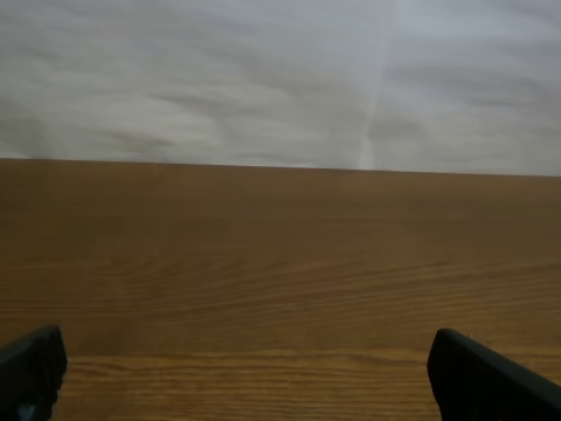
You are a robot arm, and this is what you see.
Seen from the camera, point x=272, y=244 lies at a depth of 45 centimeters.
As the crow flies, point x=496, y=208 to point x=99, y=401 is 59 centimeters.
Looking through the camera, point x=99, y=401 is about 25 centimeters away.
